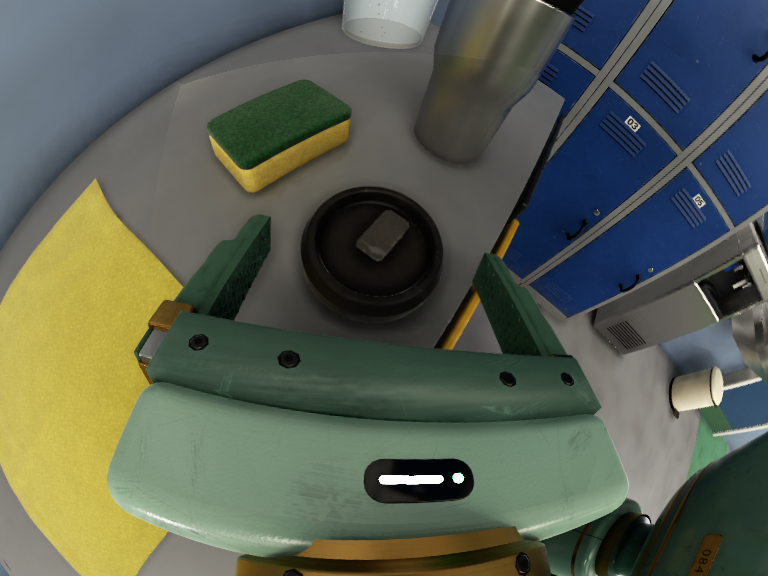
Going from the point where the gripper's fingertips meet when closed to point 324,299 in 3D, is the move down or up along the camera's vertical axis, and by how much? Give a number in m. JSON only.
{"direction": "down", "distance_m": 0.025}

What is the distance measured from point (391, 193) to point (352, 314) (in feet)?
0.247

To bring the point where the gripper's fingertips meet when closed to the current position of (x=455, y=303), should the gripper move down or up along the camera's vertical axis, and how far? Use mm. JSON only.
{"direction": "down", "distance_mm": 29}

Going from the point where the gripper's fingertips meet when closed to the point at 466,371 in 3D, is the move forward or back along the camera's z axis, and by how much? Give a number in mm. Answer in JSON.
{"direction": "back", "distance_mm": 86}

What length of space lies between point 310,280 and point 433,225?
0.248 ft

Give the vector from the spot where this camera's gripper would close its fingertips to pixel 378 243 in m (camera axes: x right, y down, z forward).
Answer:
(0.000, -0.005, 0.012)

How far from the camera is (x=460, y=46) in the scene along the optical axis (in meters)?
0.141

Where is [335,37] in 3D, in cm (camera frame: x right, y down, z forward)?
(-6.5, -33.6, 30.1)

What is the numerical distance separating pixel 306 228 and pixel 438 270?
0.075 m

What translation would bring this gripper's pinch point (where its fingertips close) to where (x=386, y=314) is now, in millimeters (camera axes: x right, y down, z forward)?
(4, 33, 0)

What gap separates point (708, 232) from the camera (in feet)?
1.641

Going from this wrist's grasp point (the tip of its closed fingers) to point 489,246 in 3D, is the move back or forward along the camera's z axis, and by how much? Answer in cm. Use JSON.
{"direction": "forward", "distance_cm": 5.8}

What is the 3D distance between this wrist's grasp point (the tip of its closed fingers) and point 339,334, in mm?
53

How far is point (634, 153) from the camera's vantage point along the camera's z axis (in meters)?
0.549

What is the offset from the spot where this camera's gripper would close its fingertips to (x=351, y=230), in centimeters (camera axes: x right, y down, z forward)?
(-1.6, -1.3, 1.6)

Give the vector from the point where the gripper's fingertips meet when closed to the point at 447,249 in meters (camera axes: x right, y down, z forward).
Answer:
(0.046, -0.007, 0.049)

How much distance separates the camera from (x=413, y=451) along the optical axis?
4.7cm

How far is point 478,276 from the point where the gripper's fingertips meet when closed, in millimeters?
56

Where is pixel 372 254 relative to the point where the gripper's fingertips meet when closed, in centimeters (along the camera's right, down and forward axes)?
(-0.3, 0.2, 0.9)

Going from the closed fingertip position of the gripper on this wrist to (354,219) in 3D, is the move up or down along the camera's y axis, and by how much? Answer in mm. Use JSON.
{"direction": "up", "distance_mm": 20}
